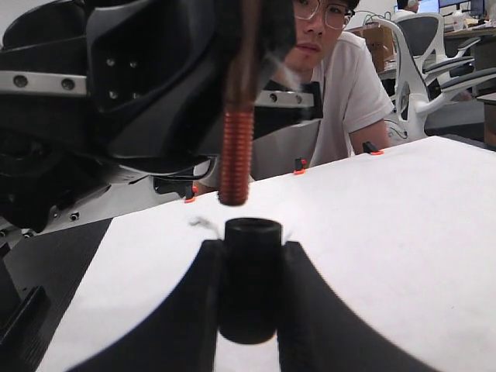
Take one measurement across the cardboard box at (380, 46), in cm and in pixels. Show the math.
Physical size ≈ 23.8 cm
Edges: (366, 25), (389, 60)
Size in the image = √((389 − 366)² + (60 − 25)²) = 42 px
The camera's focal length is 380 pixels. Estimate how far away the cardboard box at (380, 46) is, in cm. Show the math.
Depth = focal length × physical size / size in the image = 380 × 23.8 / 42 = 215.3 cm
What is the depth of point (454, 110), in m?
1.89
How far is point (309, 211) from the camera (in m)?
0.50
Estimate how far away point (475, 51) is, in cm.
295.7
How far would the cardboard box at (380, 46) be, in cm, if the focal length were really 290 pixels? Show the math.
Depth = focal length × physical size / size in the image = 290 × 23.8 / 42 = 164.3 cm
